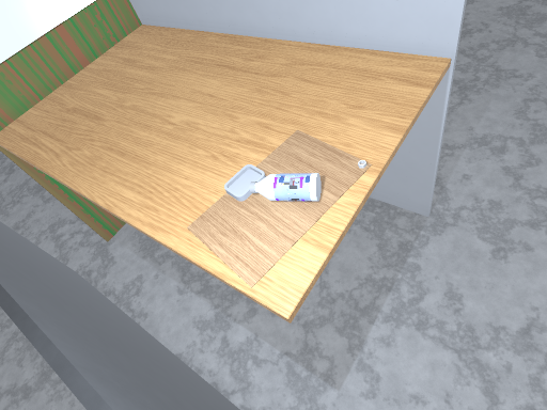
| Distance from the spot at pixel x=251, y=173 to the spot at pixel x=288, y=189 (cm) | 17.2cm |
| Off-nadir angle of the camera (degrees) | 40° |
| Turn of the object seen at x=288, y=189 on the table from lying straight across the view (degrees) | 12° |
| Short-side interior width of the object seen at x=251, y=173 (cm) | 6.0cm |
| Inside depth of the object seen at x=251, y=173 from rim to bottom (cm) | 1.1cm |
